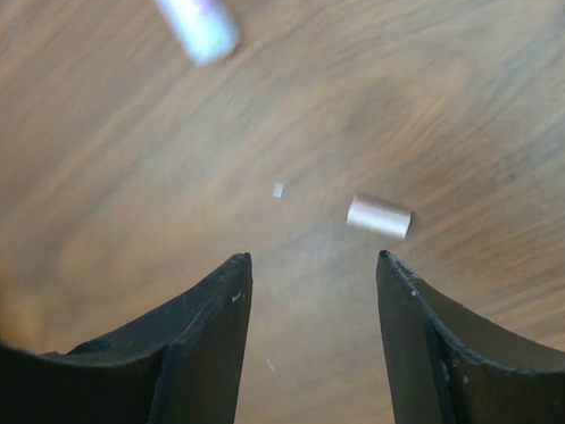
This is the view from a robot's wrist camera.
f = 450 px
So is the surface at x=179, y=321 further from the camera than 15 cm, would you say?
no
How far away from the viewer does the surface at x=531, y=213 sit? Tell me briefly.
Along the camera's viewing axis, the surface at x=531, y=213 is 20.2 cm out.
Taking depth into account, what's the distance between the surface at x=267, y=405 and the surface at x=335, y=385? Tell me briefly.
distance from the surface at x=267, y=405 to the surface at x=335, y=385 is roughly 5.0 cm
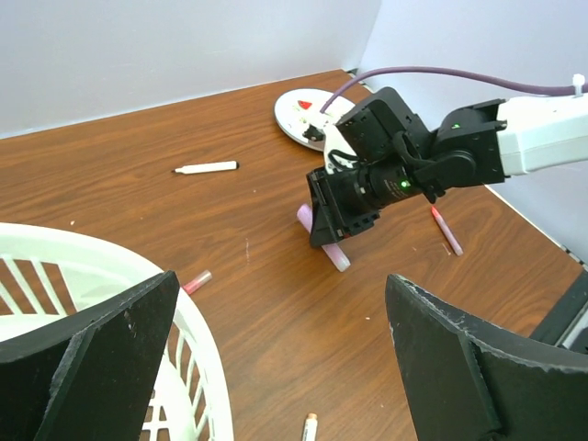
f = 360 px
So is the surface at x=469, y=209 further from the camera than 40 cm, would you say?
yes
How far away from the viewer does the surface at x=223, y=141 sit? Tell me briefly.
Along the camera's viewing axis, the surface at x=223, y=141 is 65.8 cm out.
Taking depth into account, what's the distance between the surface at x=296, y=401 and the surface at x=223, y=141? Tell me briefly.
distance from the surface at x=296, y=401 to the surface at x=223, y=141 is roughly 45.5 cm
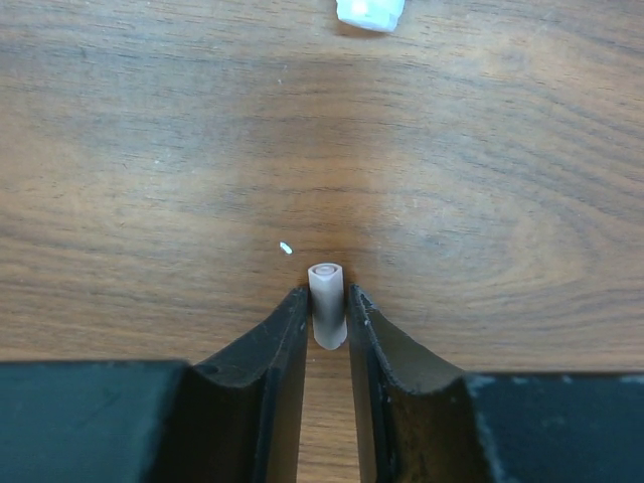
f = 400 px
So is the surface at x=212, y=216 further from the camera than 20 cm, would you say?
no
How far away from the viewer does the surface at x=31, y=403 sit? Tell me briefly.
Along the camera's viewing axis, the surface at x=31, y=403 is 3.3 cm out.
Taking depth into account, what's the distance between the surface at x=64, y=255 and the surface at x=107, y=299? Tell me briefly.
distance from the surface at x=64, y=255 to the surface at x=107, y=299 is roughly 2.2 cm
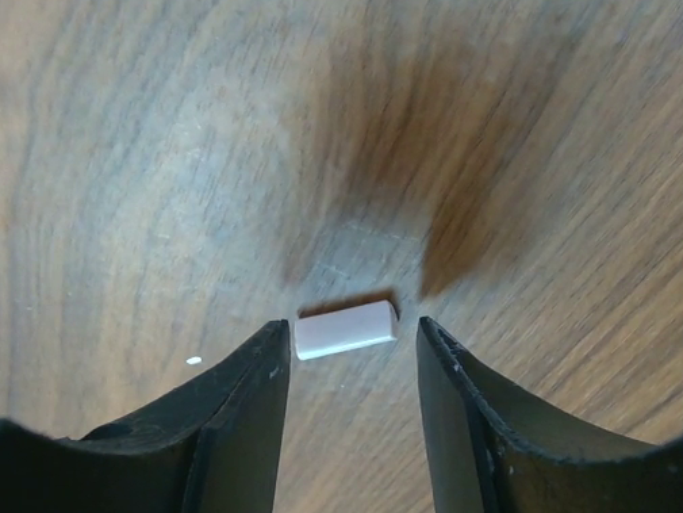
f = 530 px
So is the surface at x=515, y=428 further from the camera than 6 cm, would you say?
yes
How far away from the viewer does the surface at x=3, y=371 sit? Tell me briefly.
Along the camera's viewing axis, the surface at x=3, y=371 is 19.5 cm out.
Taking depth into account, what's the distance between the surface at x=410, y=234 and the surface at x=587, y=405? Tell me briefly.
distance from the surface at x=410, y=234 to the surface at x=587, y=405 is roughly 9.0 cm
